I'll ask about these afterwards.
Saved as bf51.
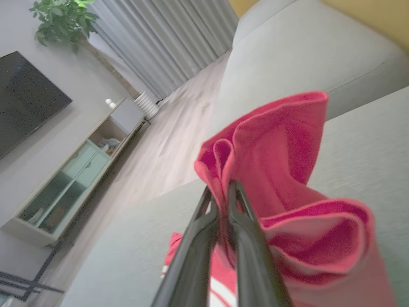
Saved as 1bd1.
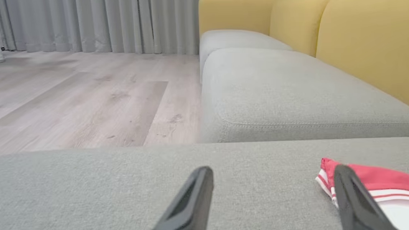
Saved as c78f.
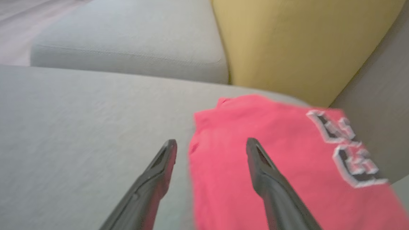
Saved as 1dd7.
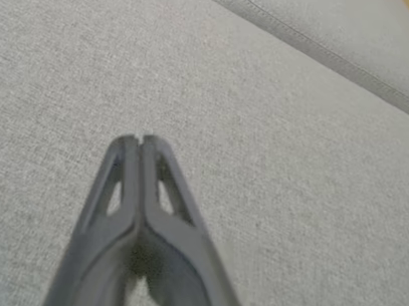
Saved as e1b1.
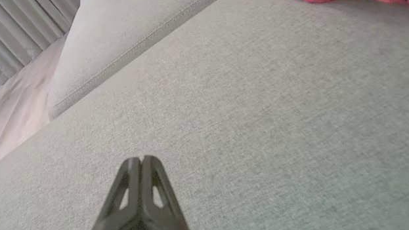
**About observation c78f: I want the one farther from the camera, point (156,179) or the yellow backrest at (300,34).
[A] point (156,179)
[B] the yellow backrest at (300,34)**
[B]

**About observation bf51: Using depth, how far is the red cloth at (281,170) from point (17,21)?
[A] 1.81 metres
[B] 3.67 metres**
[B]

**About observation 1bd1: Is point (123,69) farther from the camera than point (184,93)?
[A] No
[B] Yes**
[B]

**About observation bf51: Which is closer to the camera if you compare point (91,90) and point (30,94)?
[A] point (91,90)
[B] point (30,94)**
[B]

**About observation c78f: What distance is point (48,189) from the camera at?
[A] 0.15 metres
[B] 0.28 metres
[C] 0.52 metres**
[A]

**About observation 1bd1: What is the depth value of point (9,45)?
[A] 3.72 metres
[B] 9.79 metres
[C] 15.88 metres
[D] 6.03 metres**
[A]

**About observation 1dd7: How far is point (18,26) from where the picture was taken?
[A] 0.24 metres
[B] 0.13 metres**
[A]

